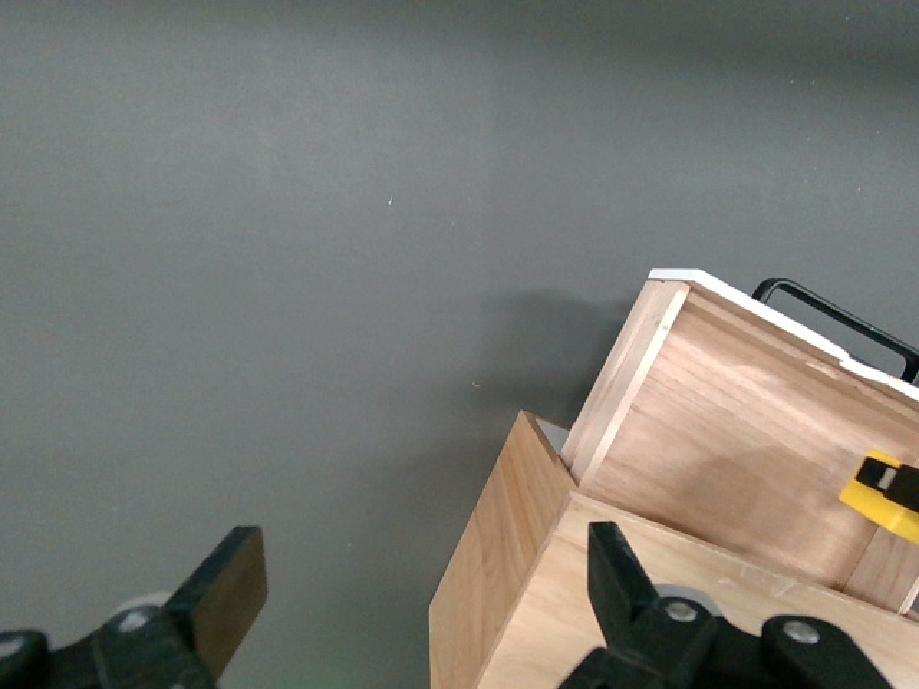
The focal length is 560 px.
Input: What's the distance between the gripper's fingertips and the black handle at (777, 283) in inches?
Output: Approx. 15 inches
